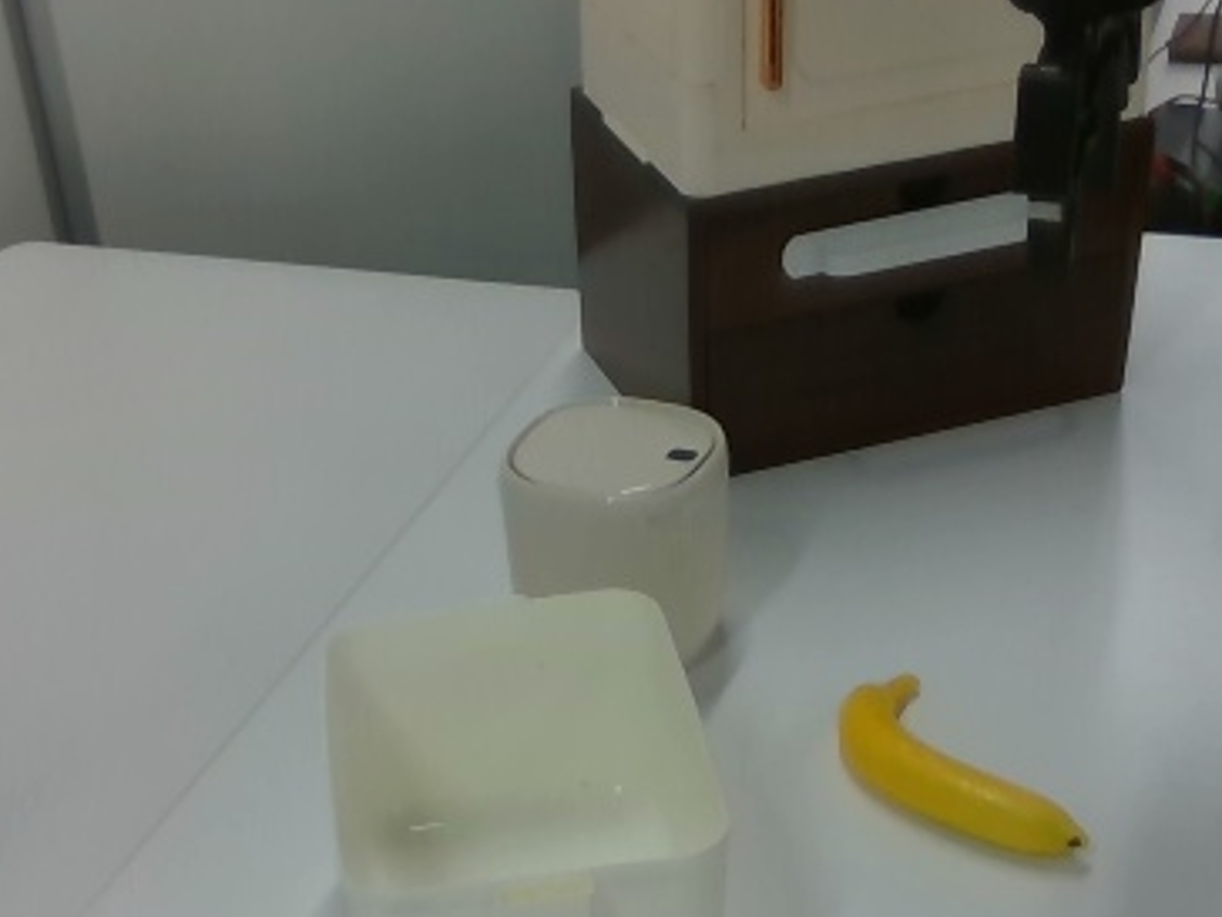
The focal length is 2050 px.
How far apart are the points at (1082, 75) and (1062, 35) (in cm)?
2.1
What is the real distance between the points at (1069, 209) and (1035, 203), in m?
0.02
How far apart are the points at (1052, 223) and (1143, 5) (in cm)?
10.5
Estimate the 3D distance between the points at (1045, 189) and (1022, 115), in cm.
3.7
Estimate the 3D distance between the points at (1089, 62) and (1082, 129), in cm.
3.1
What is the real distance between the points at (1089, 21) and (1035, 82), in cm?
3.9
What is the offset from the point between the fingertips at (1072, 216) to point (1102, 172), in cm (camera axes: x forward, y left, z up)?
2.4, -2.2, 2.9
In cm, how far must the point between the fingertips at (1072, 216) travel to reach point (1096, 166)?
4.4
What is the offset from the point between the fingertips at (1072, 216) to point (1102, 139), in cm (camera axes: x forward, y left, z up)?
1.3, -1.9, 4.3
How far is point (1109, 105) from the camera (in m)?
1.05
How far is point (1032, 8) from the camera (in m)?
0.96
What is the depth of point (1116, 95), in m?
1.04
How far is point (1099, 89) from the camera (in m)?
0.98
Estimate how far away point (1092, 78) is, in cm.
97.9
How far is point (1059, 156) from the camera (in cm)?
95.9
